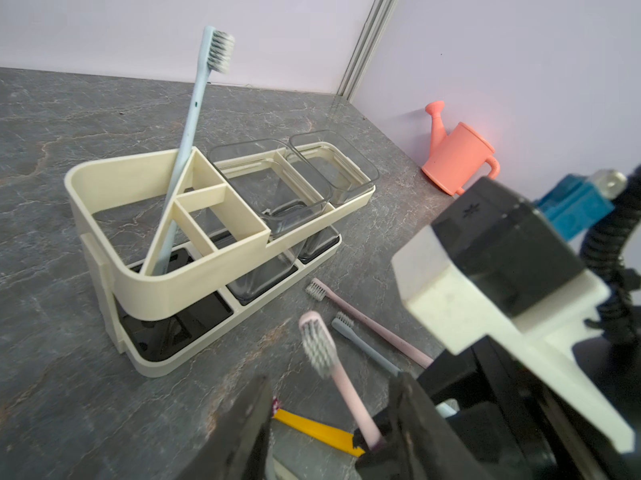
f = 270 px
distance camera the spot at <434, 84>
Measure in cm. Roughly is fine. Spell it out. sixty-two centimetres
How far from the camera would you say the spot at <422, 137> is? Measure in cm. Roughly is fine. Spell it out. sixty-seven centimetres
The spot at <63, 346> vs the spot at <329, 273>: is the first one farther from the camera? no
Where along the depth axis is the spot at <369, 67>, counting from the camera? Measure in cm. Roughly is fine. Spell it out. seventy-one centimetres
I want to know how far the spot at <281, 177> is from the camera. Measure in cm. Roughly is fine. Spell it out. twenty-five centimetres
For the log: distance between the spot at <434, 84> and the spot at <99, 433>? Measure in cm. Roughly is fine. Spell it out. seventy-five centimetres
